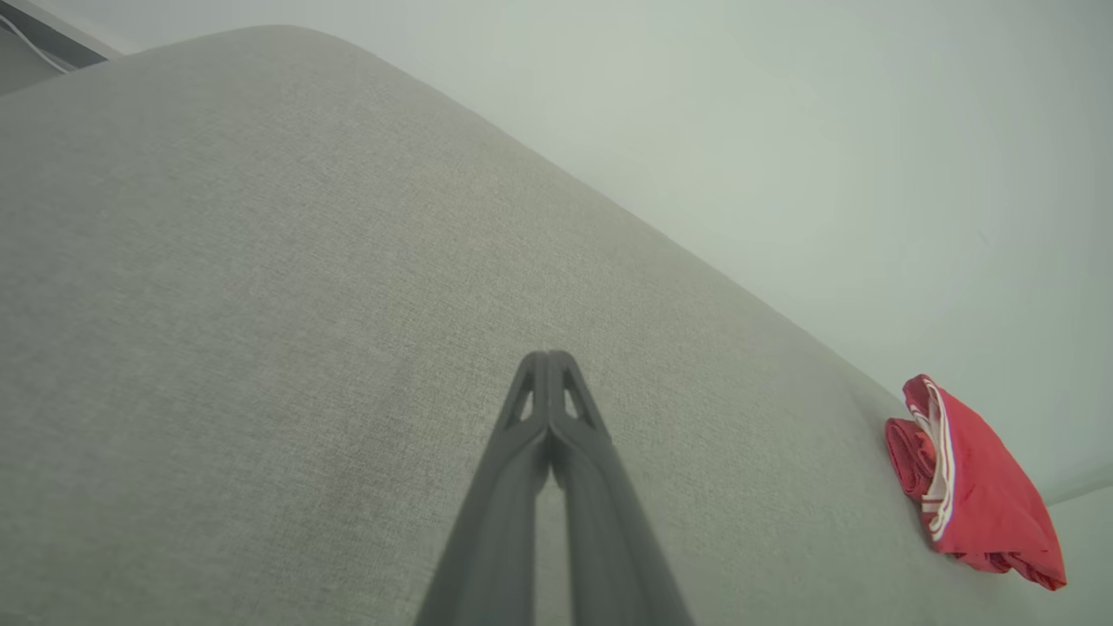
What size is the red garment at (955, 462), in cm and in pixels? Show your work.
Real size ≈ 22.2 cm
Opposite edges: (912, 379), (1011, 568)
Size in pixels = sqrt((1011 - 912)^2 + (568 - 379)^2) = 213 px
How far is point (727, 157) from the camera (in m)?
0.630
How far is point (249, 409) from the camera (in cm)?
16.4
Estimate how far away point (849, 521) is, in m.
0.337
